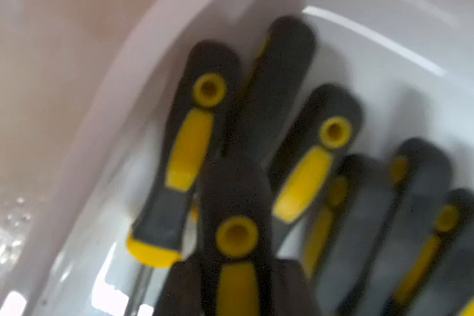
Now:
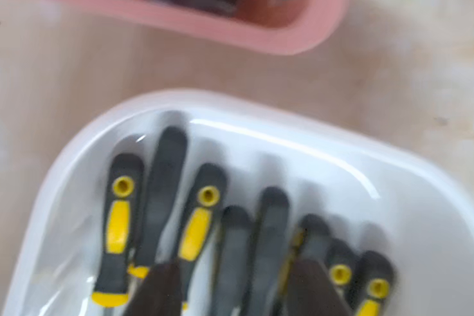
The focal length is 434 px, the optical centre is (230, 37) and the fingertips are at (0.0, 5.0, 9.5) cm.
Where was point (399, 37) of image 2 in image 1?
out of view
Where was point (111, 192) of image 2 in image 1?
[187, 96]
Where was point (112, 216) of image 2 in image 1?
[184, 133]
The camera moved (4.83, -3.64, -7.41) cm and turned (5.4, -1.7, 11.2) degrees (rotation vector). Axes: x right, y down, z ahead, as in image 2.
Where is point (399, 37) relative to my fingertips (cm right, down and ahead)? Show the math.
Same point in image 1: out of view, so can't triangulate
Depth ≈ 21.8 cm
Right of the camera = (x − centre x) × depth / focal length = (399 − 230) × 21.8 / 434 = 8.5 cm
Down from the camera = (y − centre y) × depth / focal length = (37 − 37) × 21.8 / 434 = 0.0 cm
Offset = (right, down, depth) − fingertips = (8.5, 0.0, 21.8) − (0.0, 5.0, 9.5) = (8.5, -5.0, 12.3) cm
Is that point where the fingertips would close? no
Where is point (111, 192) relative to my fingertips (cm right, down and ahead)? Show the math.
Same point in image 1: (187, 96)
Lens distortion: small
Without the rotation = (187, 96) rotated by (-5.4, 1.7, -11.2) degrees = (216, 144)
Shift in x = 216 − 111 = 105 px
Pixels from centre = 216 − 230 = -14 px
Depth = (focal length × move right − pixels from centre × move ahead) / shift = (434 × 4.83 − (-14) × (-7.41)) / 105 = (2096.22 − 103.74) / 105 = 1992.48 / 105 = 19.0 cm
Right of the camera ≈ -5.2 cm
Down from the camera ≈ 6.4 cm
Offset = (right, down, depth) − fingertips = (-5.2, 6.4, 19.0) − (0.0, 5.0, 9.5) = (-5.2, 1.4, 9.5) cm
Is that point where the fingertips would close? no
